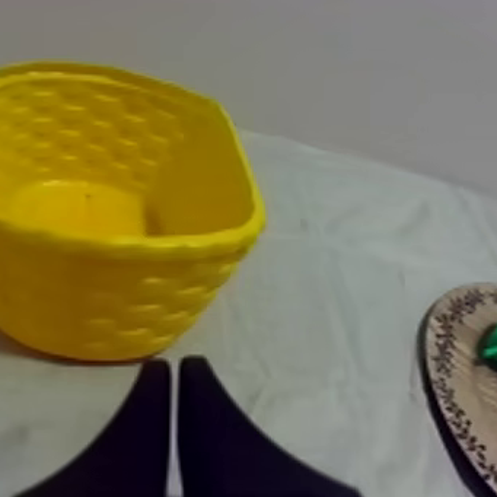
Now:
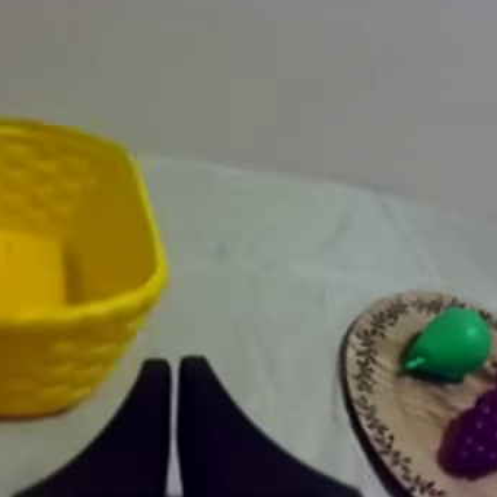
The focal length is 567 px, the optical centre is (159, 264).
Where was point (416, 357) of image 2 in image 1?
[493, 346]
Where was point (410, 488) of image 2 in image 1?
[485, 476]
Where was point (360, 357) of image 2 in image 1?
[439, 340]
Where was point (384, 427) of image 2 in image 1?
[461, 412]
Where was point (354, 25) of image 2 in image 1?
[444, 14]
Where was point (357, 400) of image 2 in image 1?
[436, 381]
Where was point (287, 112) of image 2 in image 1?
[373, 96]
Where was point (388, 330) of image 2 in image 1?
[466, 317]
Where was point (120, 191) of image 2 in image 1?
[212, 144]
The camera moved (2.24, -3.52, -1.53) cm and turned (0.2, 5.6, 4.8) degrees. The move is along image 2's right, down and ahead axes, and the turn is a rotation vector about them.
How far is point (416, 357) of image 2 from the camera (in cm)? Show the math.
In image 1: (493, 346)
Lens distortion: too large to triangulate
Depth: about 47.5 cm
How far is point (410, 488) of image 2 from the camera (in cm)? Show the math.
In image 1: (485, 476)
Lens distortion: too large to triangulate
Depth: about 36.7 cm
